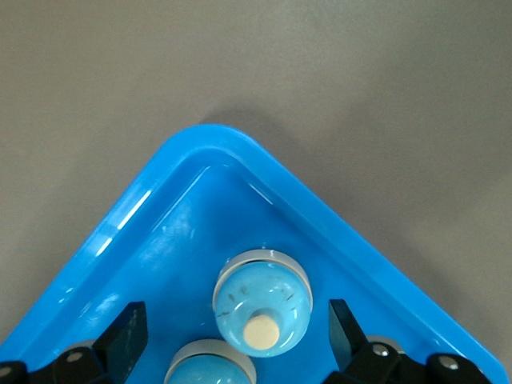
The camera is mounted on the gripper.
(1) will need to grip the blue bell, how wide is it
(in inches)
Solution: 2.3 in
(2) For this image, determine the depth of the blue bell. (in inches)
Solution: 6.6 in
